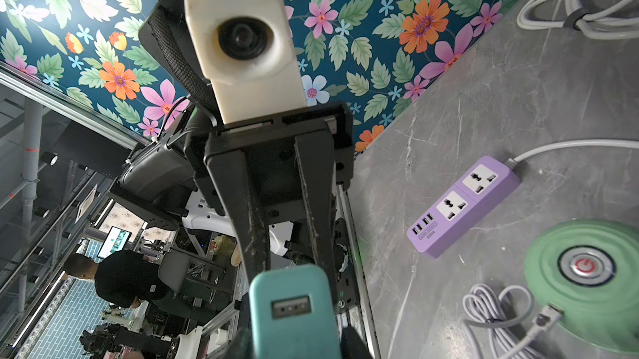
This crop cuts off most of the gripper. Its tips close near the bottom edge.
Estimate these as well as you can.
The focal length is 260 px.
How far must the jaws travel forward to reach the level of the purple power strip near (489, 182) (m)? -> 0.263
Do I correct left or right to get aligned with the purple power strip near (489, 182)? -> right
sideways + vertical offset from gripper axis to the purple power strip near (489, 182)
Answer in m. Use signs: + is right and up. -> (0.273, -0.056)
